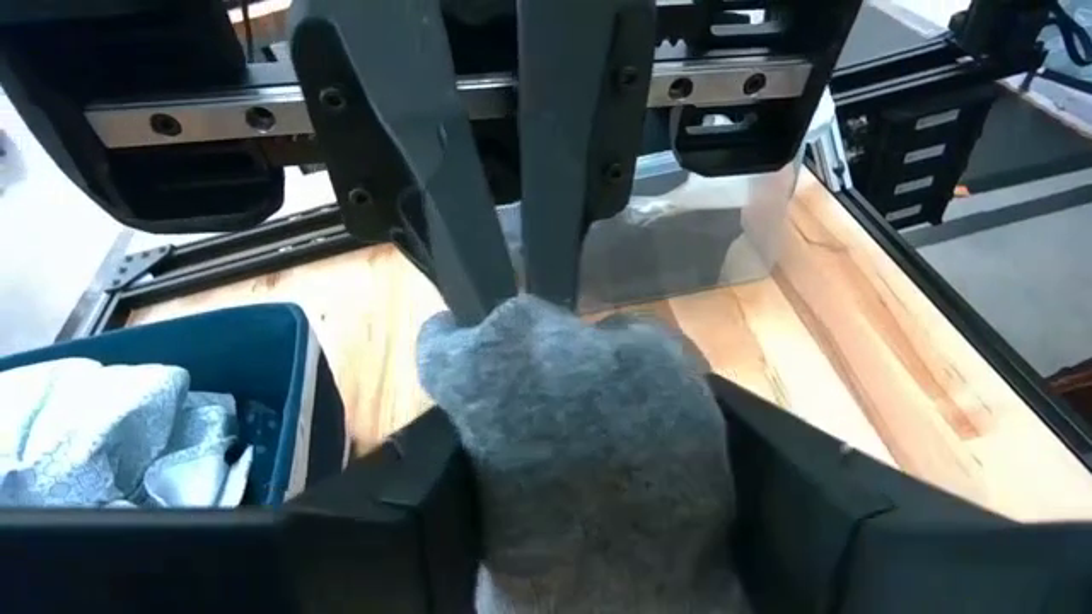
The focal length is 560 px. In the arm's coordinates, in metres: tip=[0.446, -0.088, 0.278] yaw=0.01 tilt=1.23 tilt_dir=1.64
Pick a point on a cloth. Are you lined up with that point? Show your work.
Cloth: pixel (577, 403)
Going straight down, the gripper lands at: (600, 409)
Gap right in the picture ≈ -0.001 m
Gap up in the picture ≈ -0.021 m
Picture right, in the arm's axes = (cos(yaw), sin(yaw)) = (cos(0.01), sin(0.01)) = (1.000, 0.010)
Picture up, in the arm's axes = (-sin(yaw), cos(yaw)) = (-0.010, 1.000)
Move = gap right × picture right + gap up × picture up = -0.001 × (1.000, 0.010) + (-0.021) × (-0.010, 1.000) = (-0.001, -0.021) m
Goal = tip + move = (0.446, -0.088) + (-0.001, -0.021) = (0.445, -0.109) m
Length of the move = √((-0.001)² + (-0.021)²) = 0.021 m
Lined up (within 0.02 m)? 0.021 ≥ 0.02, so no
